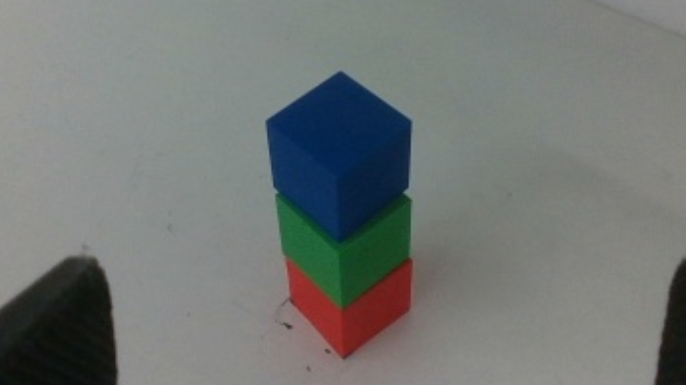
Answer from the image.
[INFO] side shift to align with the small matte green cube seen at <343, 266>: Left: 0.2 cm.
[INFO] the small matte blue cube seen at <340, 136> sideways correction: Left: 0.5 cm.
